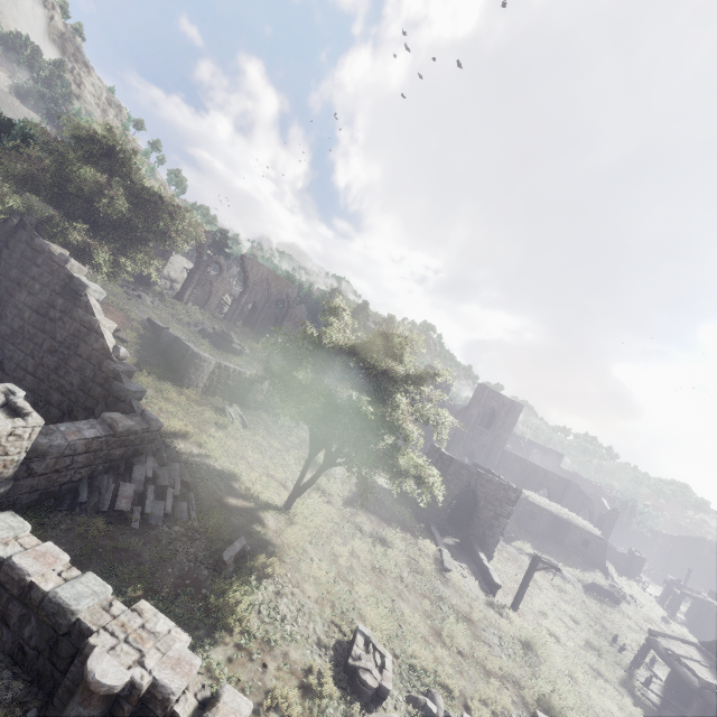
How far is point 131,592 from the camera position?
340 inches

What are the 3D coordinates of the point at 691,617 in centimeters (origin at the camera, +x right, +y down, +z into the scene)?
(3446, 2681, 3706)

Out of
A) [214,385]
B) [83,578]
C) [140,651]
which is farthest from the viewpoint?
[214,385]

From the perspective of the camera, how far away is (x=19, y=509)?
8.91 m

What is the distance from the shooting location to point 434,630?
47.1 feet

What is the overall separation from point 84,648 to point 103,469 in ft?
20.2

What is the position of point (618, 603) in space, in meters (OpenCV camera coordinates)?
(21.43, 20.14, 29.50)

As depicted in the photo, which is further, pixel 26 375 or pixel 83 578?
pixel 26 375

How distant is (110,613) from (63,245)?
49.4ft

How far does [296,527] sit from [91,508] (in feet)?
24.5

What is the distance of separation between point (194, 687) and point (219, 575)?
15.2 ft

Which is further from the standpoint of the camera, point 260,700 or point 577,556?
point 577,556

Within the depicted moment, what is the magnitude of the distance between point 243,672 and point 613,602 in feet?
112

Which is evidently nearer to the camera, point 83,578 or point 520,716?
point 83,578

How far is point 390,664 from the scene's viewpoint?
1055 centimetres

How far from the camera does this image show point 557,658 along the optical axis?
16.3 m

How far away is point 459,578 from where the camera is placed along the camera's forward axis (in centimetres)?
1808

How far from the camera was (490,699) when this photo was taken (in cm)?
1238

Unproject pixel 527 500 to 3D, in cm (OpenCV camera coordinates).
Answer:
(1702, 1431, 3619)

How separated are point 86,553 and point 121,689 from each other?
4.54m

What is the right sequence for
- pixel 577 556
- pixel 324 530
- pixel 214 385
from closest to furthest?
1. pixel 324 530
2. pixel 214 385
3. pixel 577 556

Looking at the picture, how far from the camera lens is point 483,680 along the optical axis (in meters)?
13.1

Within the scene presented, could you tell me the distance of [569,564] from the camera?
32500 millimetres
